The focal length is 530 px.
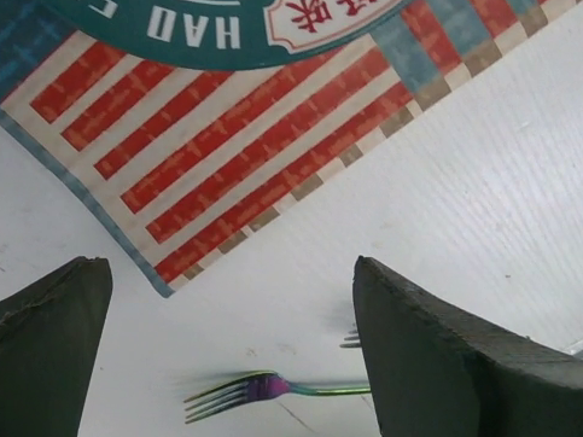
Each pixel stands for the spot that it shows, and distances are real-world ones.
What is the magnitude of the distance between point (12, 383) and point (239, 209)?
0.509 feet

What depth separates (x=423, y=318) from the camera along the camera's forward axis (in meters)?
0.099

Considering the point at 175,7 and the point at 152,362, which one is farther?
the point at 152,362

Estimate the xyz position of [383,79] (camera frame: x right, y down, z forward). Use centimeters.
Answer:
(3.8, -5.8, 22.1)

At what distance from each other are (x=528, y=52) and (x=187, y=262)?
174 mm

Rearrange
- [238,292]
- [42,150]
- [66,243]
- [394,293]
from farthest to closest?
[238,292]
[66,243]
[42,150]
[394,293]

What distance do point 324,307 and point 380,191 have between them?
0.073 meters

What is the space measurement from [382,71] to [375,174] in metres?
0.051

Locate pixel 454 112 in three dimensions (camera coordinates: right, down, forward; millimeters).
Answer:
(72, -47, 242)

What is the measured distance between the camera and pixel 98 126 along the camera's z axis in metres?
0.216

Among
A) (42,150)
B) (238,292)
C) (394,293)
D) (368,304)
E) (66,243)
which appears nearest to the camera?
(394,293)

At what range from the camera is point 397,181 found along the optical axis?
25.6 centimetres

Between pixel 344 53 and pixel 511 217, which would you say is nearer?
pixel 344 53

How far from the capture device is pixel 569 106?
0.250m

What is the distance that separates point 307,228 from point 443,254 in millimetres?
75

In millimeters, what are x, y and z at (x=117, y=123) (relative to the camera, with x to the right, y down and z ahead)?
(-75, -41, 217)

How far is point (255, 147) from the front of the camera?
227 mm

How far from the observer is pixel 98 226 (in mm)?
242

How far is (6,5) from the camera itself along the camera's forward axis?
7.35 inches

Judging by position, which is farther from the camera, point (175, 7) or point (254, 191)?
point (254, 191)

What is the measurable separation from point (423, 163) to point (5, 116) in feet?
0.614

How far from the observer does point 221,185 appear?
23.1 cm

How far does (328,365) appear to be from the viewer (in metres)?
0.312
